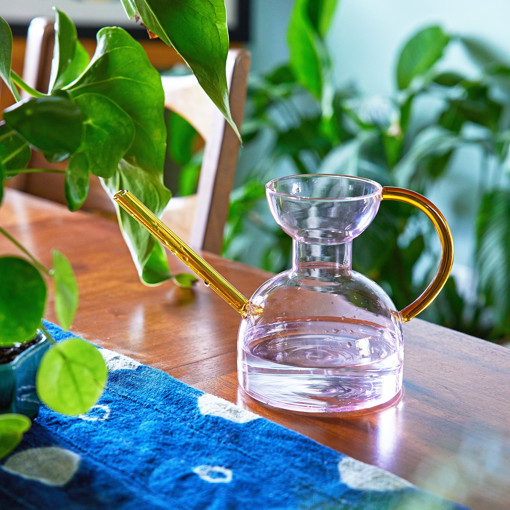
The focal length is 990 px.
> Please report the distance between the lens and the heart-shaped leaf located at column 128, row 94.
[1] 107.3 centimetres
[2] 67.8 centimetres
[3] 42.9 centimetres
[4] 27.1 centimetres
[2]
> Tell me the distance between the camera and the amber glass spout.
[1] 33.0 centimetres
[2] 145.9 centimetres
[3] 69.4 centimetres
[3]
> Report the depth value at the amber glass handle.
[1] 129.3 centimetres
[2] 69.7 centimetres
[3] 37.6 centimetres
[2]
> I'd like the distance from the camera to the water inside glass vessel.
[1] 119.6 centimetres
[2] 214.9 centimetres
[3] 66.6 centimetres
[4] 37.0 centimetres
[3]
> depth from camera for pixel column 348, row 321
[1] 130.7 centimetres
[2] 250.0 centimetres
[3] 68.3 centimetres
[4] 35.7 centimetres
[3]
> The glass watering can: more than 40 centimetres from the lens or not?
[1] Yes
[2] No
[1]
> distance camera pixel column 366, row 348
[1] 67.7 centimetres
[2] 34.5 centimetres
[1]
